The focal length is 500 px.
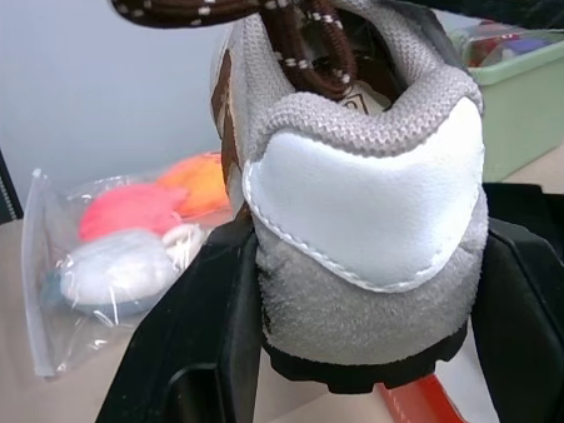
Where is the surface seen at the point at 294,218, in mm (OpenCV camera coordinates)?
(2, 1, 78)

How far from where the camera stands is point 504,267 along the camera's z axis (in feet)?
0.244

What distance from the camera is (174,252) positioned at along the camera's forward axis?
1.310 ft

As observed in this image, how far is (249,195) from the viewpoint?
0.271 feet

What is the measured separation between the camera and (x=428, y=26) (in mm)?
86

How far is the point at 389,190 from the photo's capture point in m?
0.070

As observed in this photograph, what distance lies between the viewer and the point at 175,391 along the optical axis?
0.202ft

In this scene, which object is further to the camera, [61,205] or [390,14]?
[61,205]

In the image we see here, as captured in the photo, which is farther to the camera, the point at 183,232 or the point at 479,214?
the point at 183,232

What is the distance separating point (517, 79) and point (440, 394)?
0.367 metres

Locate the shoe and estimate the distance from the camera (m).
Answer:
[354, 205], 0.072 m

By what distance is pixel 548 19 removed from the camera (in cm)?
7.1

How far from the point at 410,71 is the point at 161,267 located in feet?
1.088

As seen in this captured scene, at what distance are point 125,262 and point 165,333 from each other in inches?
13.07

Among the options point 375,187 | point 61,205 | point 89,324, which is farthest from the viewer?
point 61,205

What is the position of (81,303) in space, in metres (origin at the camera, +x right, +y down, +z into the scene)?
(-0.147, 0.068, 0.373)

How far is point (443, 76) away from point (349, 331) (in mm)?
44

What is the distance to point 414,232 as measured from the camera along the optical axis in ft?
0.238
